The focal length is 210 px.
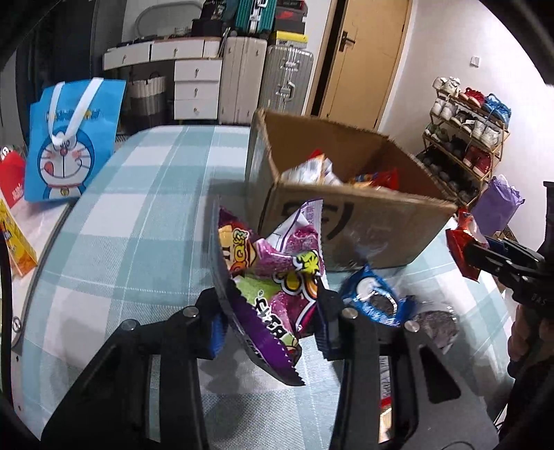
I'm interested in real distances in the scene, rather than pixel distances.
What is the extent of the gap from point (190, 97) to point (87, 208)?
1488 millimetres

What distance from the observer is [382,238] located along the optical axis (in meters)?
0.172

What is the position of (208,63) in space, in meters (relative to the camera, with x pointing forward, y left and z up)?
(1.184, 0.440, 1.089)

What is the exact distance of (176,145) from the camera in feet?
1.182

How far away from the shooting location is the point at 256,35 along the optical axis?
1.126m

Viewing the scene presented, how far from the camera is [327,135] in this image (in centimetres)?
25.8

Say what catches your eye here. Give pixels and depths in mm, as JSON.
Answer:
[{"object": "checked cloth", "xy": [139, 221], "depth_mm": 213}, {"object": "purple packet", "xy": [274, 273], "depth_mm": 92}, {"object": "blue Oreo pack", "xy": [377, 304], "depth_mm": 156}]

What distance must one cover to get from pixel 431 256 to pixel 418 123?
2.172m

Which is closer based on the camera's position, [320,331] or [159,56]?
[320,331]

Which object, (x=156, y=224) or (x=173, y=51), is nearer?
(x=156, y=224)

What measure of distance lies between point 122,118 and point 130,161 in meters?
1.693

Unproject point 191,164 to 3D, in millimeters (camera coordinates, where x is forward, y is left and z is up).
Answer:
(316, 125, 83)

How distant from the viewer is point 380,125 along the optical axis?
220.7 centimetres

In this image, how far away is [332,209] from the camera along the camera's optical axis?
142 millimetres

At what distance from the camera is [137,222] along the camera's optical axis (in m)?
0.211

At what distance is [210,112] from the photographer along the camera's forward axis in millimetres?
1465

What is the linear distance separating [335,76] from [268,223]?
2085 millimetres

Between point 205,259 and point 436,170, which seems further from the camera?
point 436,170
